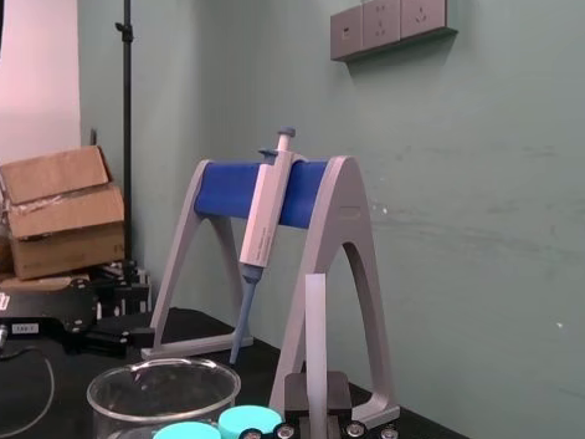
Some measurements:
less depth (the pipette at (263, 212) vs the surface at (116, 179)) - the pipette at (263, 212)
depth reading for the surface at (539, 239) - 0.68 m
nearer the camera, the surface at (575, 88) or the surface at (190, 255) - the surface at (575, 88)
